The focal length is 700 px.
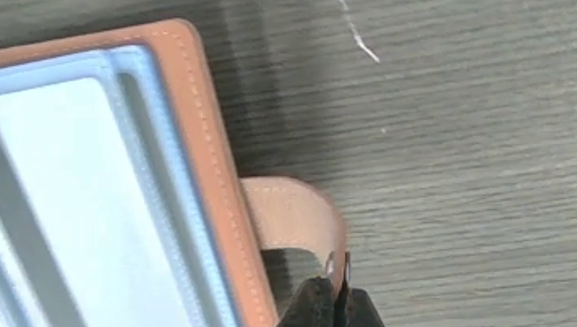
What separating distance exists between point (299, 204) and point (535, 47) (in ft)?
0.247

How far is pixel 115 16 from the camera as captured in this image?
190 millimetres

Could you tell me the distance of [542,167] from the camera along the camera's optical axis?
18.8cm

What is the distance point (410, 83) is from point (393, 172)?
2.5 centimetres

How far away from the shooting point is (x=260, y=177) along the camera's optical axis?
7.67 inches

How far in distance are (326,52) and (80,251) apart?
0.085 m

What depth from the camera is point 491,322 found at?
20.6 centimetres

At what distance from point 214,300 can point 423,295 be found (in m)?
0.062

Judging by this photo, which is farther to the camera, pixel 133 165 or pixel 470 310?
pixel 470 310

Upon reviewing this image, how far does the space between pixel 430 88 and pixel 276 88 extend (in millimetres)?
41

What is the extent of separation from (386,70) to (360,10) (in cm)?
1.7

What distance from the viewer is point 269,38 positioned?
0.186 meters

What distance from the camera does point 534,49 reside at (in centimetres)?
17.8

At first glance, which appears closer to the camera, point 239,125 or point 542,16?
point 542,16

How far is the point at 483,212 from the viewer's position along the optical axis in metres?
0.195

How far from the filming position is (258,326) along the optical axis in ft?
0.637

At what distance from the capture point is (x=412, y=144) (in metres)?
0.191

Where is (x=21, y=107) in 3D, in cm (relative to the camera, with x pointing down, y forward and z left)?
(-1.4, 18.3, 6.6)

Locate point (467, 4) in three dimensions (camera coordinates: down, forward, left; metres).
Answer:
(-0.040, 0.177, -0.045)

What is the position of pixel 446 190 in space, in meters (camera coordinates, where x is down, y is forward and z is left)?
(0.008, 0.194, -0.045)
